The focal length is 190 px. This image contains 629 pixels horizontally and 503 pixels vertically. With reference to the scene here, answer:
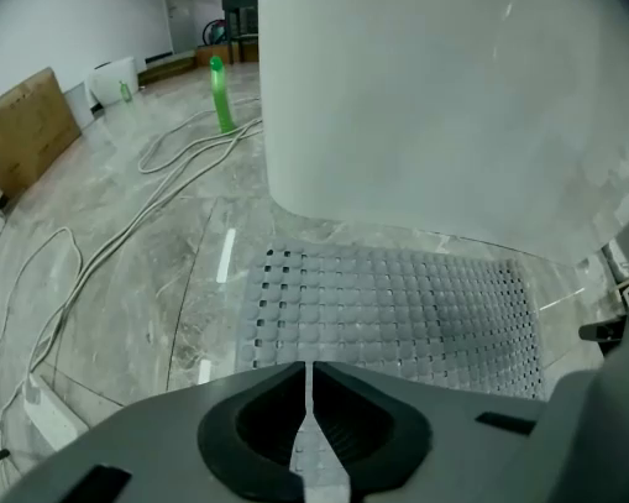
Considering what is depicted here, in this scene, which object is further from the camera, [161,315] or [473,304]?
[473,304]

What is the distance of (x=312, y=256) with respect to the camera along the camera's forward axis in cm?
29.7

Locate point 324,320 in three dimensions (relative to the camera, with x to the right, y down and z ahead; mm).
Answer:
(14, 95, 243)

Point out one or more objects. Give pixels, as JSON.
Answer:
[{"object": "green bottle", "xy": [219, 93]}, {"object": "cardboard box", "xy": [21, 135]}, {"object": "white bathtub wall", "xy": [444, 93]}]

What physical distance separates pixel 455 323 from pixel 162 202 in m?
0.61

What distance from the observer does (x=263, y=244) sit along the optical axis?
0.996 feet

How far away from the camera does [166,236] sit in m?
0.29

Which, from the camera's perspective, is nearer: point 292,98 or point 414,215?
point 292,98

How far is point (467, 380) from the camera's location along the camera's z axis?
211 mm

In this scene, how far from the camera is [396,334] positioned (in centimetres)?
24.4

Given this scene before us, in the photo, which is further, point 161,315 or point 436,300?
point 436,300

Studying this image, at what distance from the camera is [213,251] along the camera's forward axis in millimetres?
285

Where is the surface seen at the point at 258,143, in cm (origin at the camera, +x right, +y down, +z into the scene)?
(-15.2, -30.5, 47.9)

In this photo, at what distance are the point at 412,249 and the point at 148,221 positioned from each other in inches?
20.80

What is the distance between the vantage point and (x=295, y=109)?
0.21 meters

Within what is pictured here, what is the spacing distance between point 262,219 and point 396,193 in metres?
0.24

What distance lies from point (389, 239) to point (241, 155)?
1.356 feet

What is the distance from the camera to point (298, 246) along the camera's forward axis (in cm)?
30.4
